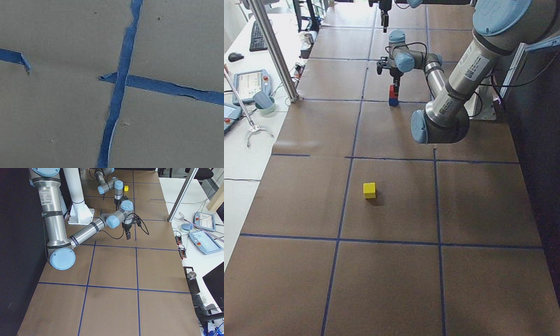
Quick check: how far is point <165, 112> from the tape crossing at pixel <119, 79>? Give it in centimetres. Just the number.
4.7
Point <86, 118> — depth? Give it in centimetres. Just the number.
34.2
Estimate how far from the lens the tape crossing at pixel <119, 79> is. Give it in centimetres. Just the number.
34.5
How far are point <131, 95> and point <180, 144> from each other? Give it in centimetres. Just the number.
5.7
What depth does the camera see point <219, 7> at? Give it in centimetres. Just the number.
35.1
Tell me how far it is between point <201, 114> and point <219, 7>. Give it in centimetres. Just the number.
9.3
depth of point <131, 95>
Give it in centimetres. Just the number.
34.3
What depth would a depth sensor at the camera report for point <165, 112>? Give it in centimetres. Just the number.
34.2
